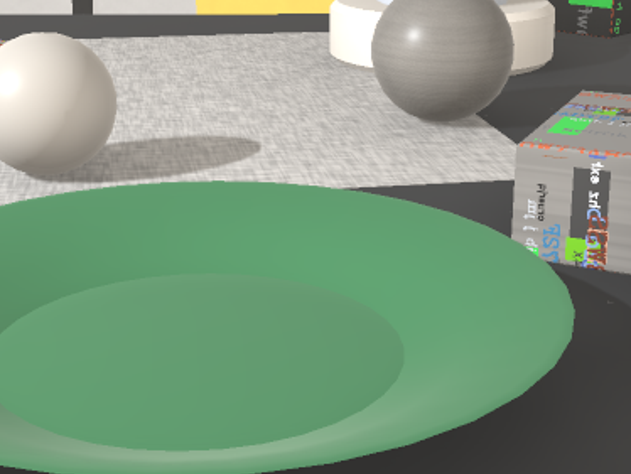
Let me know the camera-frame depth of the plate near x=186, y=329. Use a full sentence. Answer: In this image, the depth of the plate near x=186, y=329 is roughly 32.8 cm.
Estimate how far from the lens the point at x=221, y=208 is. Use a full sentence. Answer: From where the picture was taken, the point at x=221, y=208 is about 39.0 cm away.
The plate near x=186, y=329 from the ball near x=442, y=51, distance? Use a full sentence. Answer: The 3D distance between the plate near x=186, y=329 and the ball near x=442, y=51 comes to 24.6 cm.
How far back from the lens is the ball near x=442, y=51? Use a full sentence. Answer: Looking through the camera, the ball near x=442, y=51 is about 52.9 cm away.
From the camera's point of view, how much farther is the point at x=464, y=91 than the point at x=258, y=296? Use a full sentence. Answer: With the point at x=258, y=296 set to zero depth, the point at x=464, y=91 sits at 18.7 cm.
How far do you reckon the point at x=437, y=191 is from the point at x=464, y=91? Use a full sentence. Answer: Measured point to point, the point at x=437, y=191 and the point at x=464, y=91 are 9.0 cm apart.
